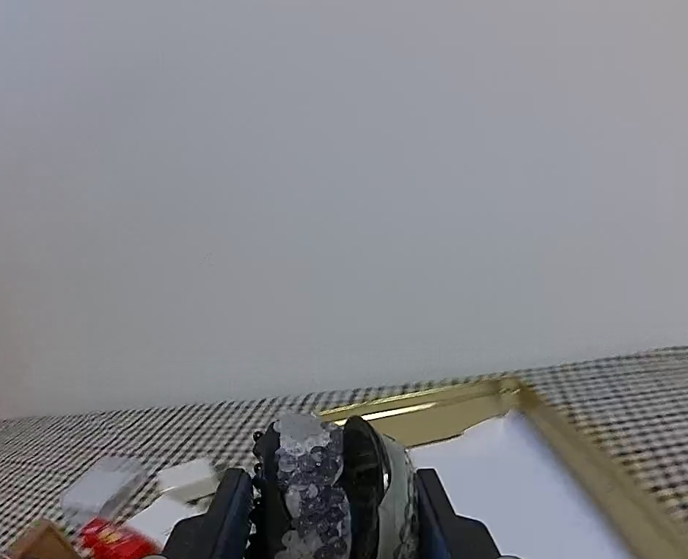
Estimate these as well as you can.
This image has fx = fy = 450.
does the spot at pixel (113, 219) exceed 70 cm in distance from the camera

nope

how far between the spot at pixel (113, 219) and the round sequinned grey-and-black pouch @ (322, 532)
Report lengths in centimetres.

54.0 cm

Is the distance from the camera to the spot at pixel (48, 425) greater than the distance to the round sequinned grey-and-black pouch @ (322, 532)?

yep

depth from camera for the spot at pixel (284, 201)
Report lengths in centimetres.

48.4 cm

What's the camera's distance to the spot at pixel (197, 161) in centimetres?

48.7 cm

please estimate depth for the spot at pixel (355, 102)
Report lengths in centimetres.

44.7 cm

